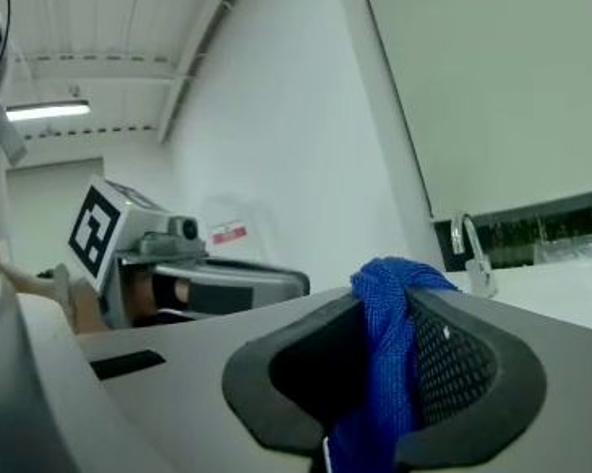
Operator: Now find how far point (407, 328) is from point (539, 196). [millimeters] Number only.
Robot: 760
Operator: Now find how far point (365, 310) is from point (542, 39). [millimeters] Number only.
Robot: 857
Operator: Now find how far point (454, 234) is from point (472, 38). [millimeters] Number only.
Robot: 650
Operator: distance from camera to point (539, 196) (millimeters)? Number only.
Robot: 477
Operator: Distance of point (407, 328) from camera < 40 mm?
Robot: no
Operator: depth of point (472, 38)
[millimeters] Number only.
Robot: 454
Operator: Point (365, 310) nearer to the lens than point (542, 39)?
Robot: yes
